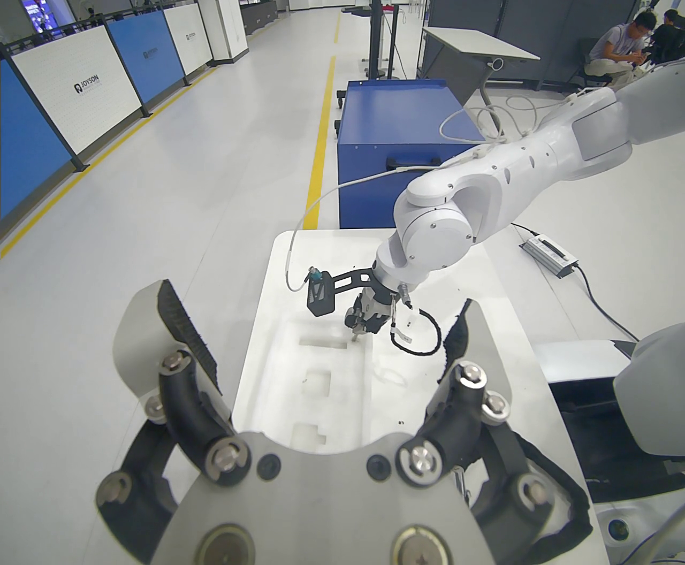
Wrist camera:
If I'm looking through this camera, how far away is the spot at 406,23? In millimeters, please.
3782 mm.

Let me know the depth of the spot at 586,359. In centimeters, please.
74.1 cm or so.

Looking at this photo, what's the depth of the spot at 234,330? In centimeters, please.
Estimated at 126.7 cm.

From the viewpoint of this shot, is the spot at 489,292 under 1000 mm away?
yes

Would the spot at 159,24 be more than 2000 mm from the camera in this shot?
yes

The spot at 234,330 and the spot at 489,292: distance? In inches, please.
Looks like 43.2 in.

